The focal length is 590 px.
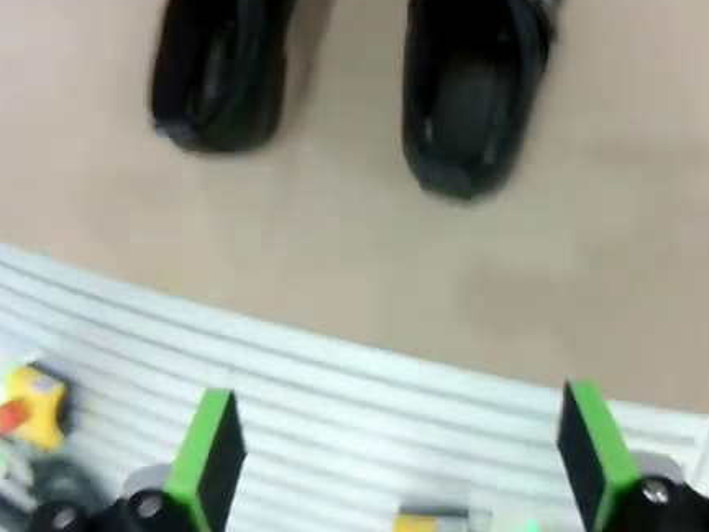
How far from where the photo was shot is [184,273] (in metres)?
0.450

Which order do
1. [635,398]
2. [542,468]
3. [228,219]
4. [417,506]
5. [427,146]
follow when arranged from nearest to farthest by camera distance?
1. [427,146]
2. [635,398]
3. [228,219]
4. [542,468]
5. [417,506]

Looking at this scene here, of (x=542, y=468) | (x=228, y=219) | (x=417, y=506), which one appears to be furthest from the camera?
(x=417, y=506)

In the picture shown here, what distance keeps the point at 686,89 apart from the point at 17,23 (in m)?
0.556

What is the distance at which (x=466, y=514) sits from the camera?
56.5 centimetres

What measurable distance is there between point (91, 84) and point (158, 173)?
10.2cm

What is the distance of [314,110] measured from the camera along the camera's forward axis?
1.314ft

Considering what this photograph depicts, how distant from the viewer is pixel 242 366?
605 mm

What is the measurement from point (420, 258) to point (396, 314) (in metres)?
0.043

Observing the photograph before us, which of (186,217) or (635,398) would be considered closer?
(635,398)

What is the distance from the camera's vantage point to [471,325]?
39.9cm

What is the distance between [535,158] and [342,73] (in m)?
0.142

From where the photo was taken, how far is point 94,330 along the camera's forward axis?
0.653 meters

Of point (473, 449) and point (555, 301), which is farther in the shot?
point (473, 449)

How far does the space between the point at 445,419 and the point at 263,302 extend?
0.229 metres

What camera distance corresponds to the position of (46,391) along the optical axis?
63.6 cm

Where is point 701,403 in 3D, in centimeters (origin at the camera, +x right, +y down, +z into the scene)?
(24.3, 10.1, 36.5)

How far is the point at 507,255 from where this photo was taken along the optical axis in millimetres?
384

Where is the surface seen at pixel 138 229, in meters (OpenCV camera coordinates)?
(-0.172, -0.028, 0.455)

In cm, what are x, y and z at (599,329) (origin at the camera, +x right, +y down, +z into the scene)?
(16.4, 4.4, 37.6)

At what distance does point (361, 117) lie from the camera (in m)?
0.393

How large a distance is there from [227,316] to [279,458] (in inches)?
6.42

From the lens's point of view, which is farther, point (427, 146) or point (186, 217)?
point (186, 217)
